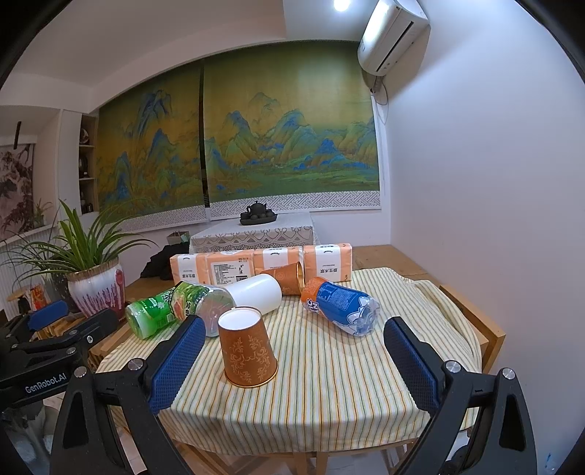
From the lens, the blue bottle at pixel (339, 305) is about 32.2 cm away.
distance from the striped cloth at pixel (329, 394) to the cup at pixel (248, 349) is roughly 10.8 cm
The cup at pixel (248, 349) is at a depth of 23.2 cm.
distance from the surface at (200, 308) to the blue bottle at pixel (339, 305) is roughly 20.8 cm
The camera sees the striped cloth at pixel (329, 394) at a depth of 22.2 cm.
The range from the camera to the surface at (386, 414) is 18.1 cm.
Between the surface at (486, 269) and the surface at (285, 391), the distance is 96.1 cm.
